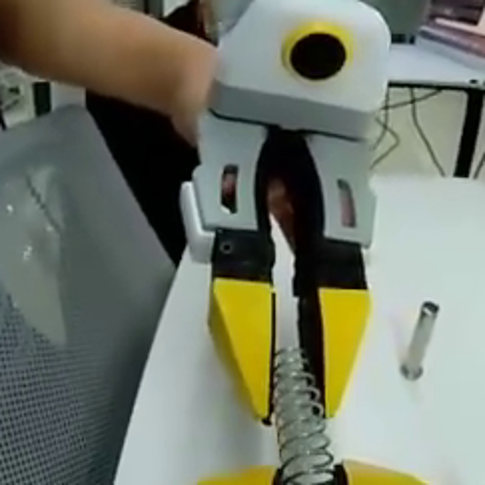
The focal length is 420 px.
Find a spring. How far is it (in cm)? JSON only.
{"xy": [306, 468], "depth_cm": 11.8}
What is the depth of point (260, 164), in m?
0.181
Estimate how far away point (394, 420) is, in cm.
24.8
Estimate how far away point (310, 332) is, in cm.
15.7
